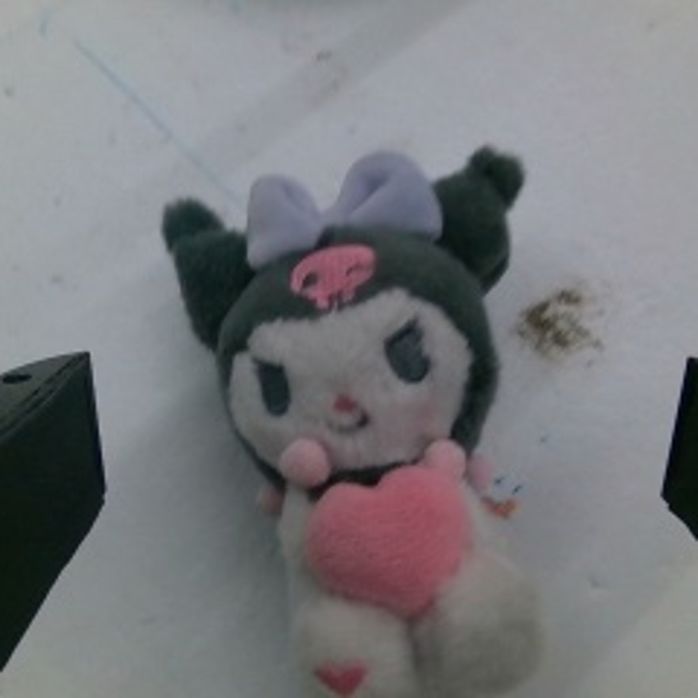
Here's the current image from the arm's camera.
The plush toy stays where it is. Does the pink heart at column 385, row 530 need to move up or down in the image to get there?
Up
Is the pink heart narrow enough to fit in a gripper that opens to 0.6 inches?
No
